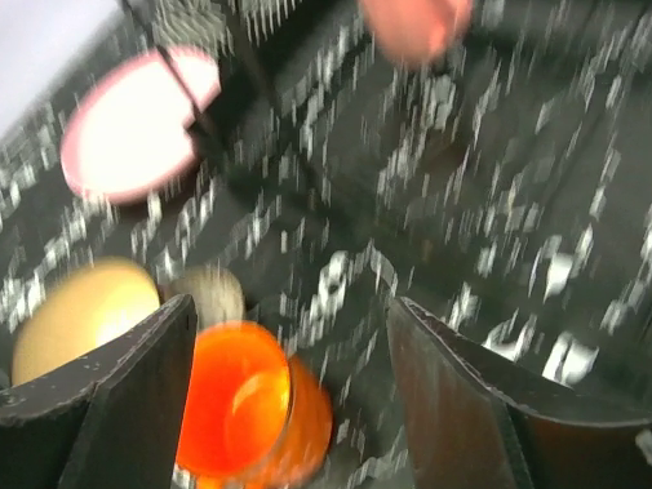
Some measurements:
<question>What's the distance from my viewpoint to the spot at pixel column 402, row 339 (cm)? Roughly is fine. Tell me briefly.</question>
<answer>Estimated at 13 cm.</answer>
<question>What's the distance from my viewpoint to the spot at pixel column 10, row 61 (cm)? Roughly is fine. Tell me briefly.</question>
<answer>Estimated at 68 cm.</answer>
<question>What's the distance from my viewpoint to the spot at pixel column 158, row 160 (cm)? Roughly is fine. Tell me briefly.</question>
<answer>Estimated at 51 cm.</answer>
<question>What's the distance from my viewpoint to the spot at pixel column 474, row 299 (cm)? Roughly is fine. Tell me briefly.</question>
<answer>Estimated at 35 cm.</answer>
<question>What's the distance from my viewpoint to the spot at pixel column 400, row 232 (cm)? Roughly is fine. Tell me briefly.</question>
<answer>Estimated at 40 cm.</answer>
